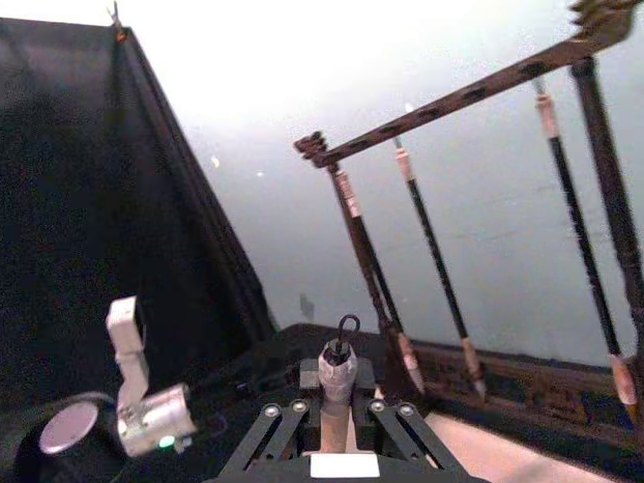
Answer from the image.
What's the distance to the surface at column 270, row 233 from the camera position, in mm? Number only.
964
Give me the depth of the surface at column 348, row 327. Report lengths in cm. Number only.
86.9
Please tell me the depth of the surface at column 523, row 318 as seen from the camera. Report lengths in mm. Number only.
535
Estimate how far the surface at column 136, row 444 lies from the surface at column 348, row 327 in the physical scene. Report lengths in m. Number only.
0.506
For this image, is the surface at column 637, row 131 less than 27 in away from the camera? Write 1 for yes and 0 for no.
1
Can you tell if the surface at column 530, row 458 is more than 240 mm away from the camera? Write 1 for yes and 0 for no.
1
